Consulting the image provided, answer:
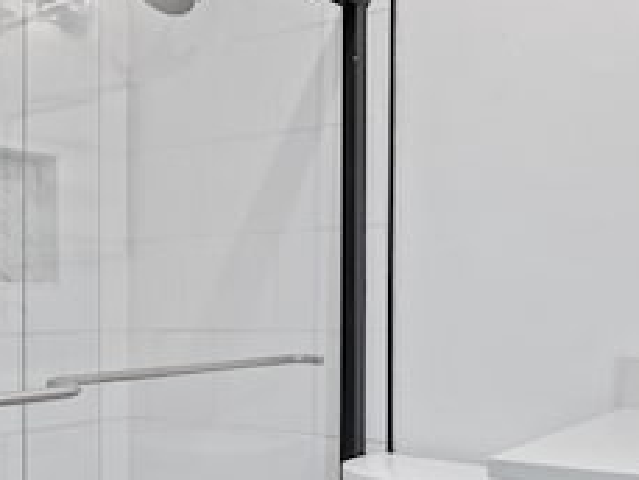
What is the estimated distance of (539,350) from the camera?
5.24 feet

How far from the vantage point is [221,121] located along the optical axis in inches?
82.4

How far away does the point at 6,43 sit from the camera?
1.96 meters

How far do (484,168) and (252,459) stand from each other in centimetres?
93

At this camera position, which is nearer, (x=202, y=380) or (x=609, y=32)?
(x=609, y=32)

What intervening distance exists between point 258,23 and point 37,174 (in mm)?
605

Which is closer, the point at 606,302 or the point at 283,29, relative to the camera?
the point at 606,302

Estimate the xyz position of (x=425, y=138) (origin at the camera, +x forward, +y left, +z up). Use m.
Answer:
(1.84, -0.26, 0.23)

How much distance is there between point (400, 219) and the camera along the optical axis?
6.15 feet

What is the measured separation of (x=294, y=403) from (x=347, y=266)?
0.38 m

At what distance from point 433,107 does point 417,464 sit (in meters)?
0.81

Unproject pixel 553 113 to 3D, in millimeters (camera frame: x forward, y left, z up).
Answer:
(1626, -499, 269)

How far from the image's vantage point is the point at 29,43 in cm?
197

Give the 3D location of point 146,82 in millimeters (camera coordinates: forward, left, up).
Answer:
(2110, 389, 372)

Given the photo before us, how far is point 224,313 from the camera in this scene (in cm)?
206

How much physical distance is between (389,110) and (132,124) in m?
0.65

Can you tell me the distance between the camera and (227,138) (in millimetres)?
2094

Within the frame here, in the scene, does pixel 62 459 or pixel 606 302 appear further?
pixel 62 459

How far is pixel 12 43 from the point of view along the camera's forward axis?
77.4 inches

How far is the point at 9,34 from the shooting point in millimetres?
1968

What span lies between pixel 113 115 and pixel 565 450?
56.5 inches
